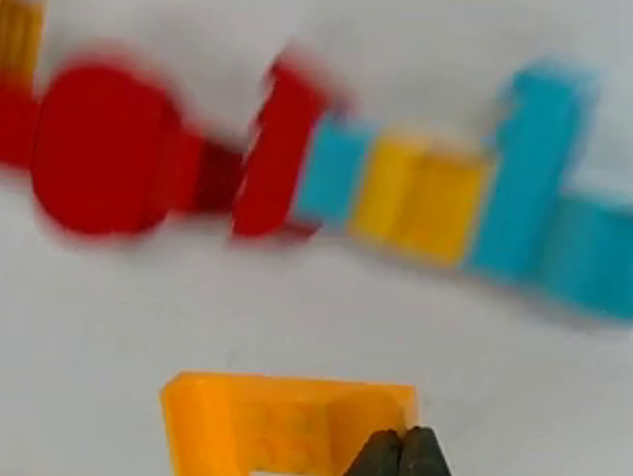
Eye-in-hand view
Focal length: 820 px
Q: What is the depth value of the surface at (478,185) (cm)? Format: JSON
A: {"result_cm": 23.7}
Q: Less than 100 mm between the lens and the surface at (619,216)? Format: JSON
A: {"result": false}
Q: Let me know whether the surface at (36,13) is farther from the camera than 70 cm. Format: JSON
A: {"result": false}
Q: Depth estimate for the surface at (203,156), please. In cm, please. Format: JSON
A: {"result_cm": 26.7}
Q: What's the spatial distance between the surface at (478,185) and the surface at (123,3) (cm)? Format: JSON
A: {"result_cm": 17.4}
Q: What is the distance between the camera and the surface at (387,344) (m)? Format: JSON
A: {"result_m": 0.295}
